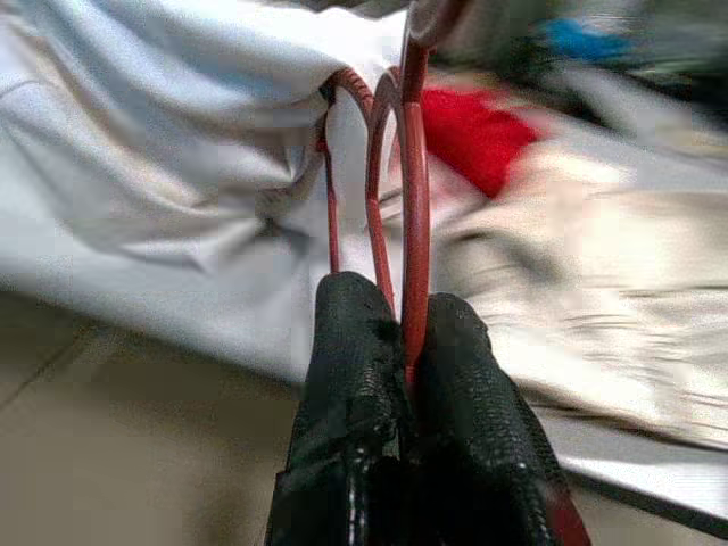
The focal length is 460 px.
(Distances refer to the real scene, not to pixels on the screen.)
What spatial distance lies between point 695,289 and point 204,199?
0.35 metres

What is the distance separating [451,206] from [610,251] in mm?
123

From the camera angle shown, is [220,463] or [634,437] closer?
[634,437]

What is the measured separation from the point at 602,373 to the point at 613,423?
32 millimetres

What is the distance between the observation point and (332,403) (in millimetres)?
61

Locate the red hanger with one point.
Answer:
(413, 193)

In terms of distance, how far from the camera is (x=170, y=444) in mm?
850

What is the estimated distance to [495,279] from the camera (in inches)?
10.21

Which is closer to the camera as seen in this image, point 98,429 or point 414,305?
point 414,305

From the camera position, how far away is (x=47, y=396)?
0.85m

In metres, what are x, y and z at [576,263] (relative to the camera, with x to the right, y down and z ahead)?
(0.140, -0.004, 0.294)

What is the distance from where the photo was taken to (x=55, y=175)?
251 mm

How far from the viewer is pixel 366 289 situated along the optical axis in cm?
8.3

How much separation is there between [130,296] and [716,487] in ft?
1.02

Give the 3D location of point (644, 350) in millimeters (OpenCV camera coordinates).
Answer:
(164, 46, 262)

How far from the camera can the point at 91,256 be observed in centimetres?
24.8

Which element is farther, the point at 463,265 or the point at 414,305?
the point at 463,265

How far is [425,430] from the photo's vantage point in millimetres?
64
